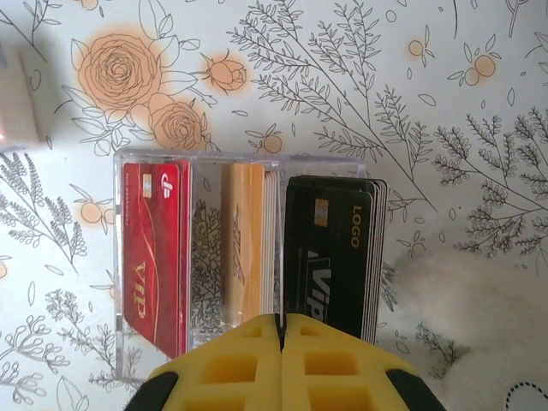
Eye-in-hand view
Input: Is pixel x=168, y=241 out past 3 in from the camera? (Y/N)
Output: Y
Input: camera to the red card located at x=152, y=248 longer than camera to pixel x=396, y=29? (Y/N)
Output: N
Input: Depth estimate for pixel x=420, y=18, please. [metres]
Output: 0.19 m
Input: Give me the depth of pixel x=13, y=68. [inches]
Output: 7 in
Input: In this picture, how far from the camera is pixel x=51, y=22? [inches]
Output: 7 in
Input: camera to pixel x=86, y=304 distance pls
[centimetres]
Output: 19 cm
